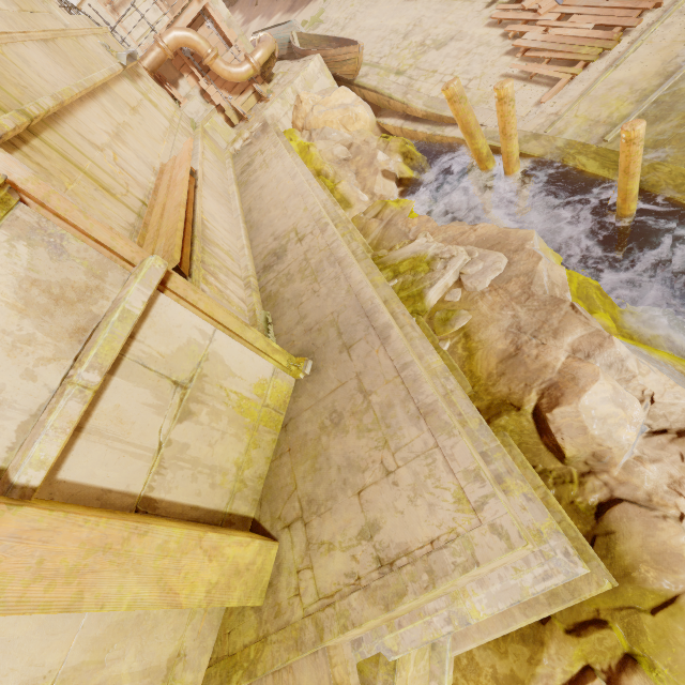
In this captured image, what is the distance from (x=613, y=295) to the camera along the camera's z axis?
622 cm

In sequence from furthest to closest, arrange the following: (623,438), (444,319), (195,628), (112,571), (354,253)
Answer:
1. (354,253)
2. (444,319)
3. (623,438)
4. (195,628)
5. (112,571)

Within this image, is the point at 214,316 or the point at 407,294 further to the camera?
the point at 407,294

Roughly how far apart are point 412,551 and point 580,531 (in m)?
1.87

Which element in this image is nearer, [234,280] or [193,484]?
[193,484]

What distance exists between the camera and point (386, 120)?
11570 millimetres

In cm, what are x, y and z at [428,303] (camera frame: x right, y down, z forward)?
(133, -60, 527)

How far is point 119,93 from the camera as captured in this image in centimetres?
715

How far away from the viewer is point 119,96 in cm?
704

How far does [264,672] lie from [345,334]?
3.04 m

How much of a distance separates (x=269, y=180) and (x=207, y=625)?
27.1 feet

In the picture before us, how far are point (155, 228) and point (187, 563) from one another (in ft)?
12.0

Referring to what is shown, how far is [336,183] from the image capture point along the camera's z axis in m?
9.69

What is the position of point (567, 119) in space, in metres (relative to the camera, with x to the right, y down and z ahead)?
(4.89, -4.84, 7.43)

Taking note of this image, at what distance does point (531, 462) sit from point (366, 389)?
2.01 meters

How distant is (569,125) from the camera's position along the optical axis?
7.32 meters

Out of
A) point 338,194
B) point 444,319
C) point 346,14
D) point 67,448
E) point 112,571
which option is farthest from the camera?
point 346,14

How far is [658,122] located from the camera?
6.32 metres

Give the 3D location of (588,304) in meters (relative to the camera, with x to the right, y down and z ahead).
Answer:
(3.72, -0.58, 5.19)

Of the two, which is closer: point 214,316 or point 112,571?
point 112,571

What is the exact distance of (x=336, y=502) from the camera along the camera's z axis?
3.01 meters

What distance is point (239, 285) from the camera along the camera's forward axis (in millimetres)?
5590

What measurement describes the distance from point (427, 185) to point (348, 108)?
4.49 m
